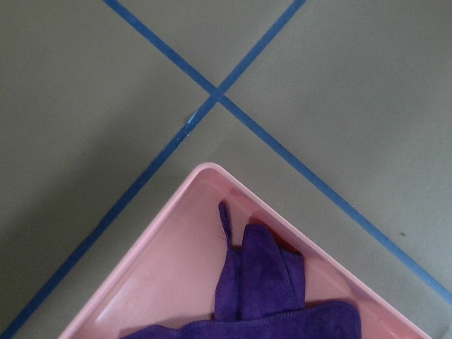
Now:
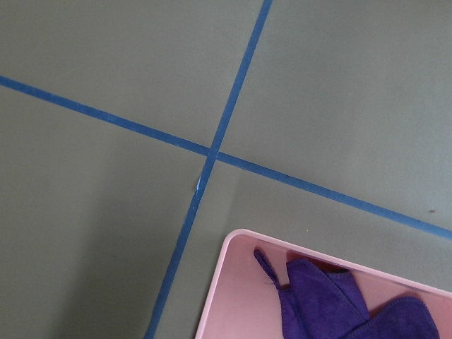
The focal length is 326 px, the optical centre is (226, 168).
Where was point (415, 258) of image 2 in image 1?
[369, 270]
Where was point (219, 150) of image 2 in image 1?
[225, 93]
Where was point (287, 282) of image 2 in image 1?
[240, 243]
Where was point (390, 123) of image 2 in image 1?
[399, 135]
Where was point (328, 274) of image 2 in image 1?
[281, 250]
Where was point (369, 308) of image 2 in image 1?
[306, 299]
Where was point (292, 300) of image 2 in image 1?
[237, 262]
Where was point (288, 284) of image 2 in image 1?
[239, 245]
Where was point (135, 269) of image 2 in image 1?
[98, 174]
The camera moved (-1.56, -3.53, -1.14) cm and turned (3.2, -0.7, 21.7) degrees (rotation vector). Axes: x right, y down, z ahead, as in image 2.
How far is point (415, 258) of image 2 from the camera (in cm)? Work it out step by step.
Same point in image 1: (369, 270)
Lens distortion: small
Without the rotation = (369, 270) rotated by (-3.2, 0.7, -21.7) degrees = (407, 228)
Shift in y = 228 - 258 = -30 px
Pixels from centre = 228 - 168 = 60 px
Depth = (focal length · move down - pixels from centre · move ahead) / shift = (326 · (-3.53) - 60 · (-1.14)) / (-30) = (-1150.78 - (-68.4)) / (-30) = -1082.38 / (-30) = 36.1 cm
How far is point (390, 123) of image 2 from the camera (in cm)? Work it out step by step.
Same point in image 1: (399, 135)
Lens distortion: small
Without the rotation = (399, 135) rotated by (-3.2, 0.7, -21.7) degrees = (381, 91)
Shift in y = 91 - 123 = -32 px
Pixels from centre = 91 - 168 = -77 px
Depth = (focal length · move down - pixels from centre · move ahead) / shift = (326 · (-3.53) - (-77) · (-1.14)) / (-32) = (-1150.78 - 87.78) / (-32) = -1238.56 / (-32) = 38.7 cm
